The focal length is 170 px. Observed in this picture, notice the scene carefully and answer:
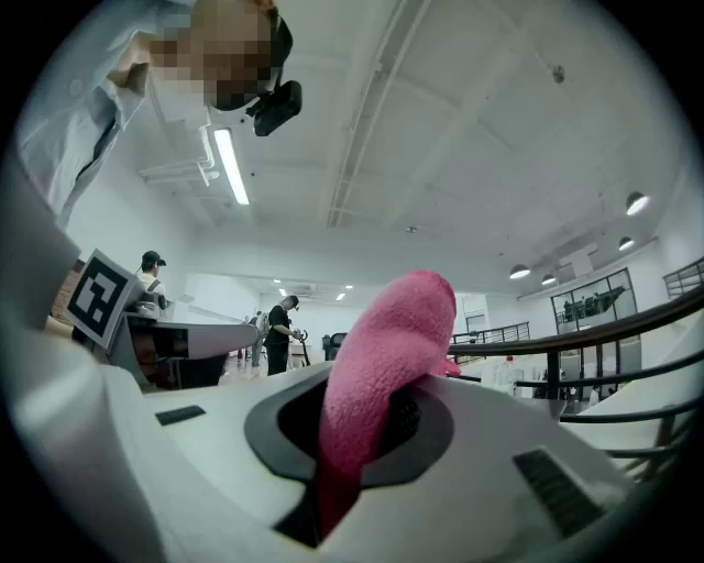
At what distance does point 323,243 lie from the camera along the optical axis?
11.269 feet

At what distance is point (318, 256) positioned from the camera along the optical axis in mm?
3340

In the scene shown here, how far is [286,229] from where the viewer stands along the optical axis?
3309 mm

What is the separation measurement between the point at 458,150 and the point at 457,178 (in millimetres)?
614

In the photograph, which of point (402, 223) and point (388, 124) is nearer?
point (388, 124)

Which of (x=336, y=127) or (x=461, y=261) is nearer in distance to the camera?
(x=336, y=127)

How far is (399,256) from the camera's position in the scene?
149.98 inches

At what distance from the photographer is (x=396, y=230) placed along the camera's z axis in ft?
12.910

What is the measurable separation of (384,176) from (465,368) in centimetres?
479.5

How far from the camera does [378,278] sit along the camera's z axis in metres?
3.588

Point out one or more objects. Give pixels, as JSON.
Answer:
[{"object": "cloth", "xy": [380, 370]}]

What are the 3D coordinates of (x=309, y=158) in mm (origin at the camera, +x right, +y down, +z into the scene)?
(-646, -1775, 2118)

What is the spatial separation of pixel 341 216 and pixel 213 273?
9.264 ft

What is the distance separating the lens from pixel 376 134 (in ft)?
6.167

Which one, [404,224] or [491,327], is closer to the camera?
[404,224]

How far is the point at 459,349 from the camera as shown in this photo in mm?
1011

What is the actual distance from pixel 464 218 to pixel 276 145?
410.6 cm

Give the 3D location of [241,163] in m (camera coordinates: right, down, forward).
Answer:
(-1.723, -1.775, 1.971)
